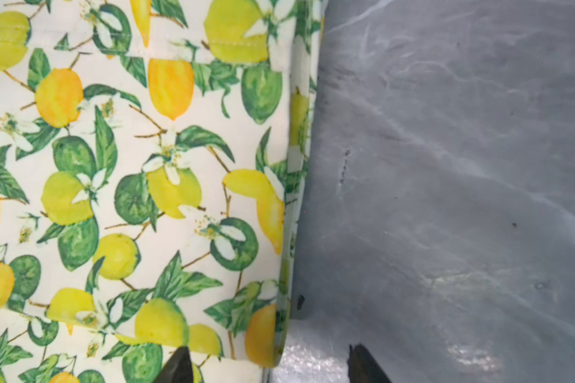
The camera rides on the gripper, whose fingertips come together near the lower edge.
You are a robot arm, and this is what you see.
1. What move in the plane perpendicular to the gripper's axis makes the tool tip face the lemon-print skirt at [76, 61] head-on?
left: 8.1 cm and up: 7.2 cm
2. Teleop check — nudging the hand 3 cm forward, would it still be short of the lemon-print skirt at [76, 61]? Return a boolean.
true
